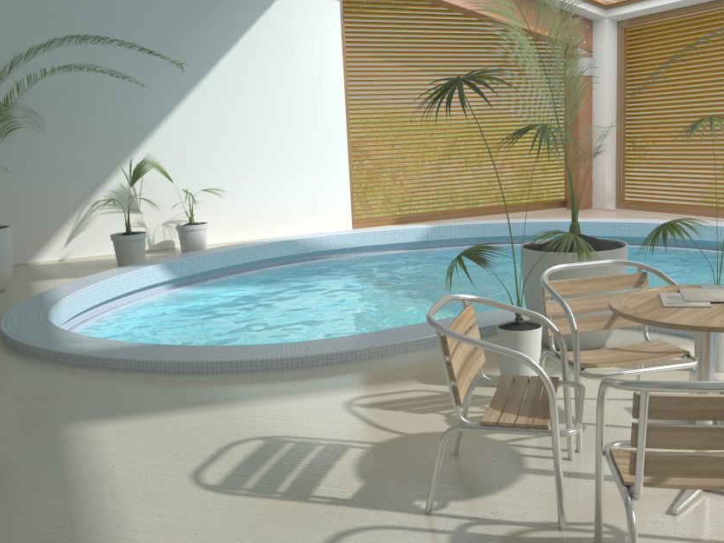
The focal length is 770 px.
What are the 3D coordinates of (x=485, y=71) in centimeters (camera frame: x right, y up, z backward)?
(60, 98, -376)

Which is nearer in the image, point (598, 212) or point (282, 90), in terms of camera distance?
point (282, 90)

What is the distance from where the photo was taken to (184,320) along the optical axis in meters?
7.39

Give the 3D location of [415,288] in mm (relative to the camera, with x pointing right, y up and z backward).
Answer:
(585, -179, -8330)

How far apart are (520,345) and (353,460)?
1.23m

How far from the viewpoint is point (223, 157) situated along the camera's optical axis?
10.6 m

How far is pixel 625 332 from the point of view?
5126mm

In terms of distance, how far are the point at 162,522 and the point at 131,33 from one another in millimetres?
8341

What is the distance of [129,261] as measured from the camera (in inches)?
364

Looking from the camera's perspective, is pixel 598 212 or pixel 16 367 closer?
pixel 16 367

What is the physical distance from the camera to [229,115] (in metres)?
10.6

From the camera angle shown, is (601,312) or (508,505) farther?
(601,312)

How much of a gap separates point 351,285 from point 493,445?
211 inches

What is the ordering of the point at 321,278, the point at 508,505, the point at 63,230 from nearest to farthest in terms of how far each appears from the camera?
1. the point at 508,505
2. the point at 321,278
3. the point at 63,230

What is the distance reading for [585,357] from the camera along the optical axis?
11.2ft

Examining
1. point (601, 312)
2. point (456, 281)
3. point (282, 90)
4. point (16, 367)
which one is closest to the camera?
point (601, 312)

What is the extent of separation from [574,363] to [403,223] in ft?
29.2

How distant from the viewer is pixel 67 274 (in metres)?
8.81

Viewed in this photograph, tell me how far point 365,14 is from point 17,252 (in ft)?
19.6

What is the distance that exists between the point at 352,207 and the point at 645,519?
30.3 feet

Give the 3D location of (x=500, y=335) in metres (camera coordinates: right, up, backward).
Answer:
(0.75, -0.35, -4.13)

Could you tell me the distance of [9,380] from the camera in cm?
484

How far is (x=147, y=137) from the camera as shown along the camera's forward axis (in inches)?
400
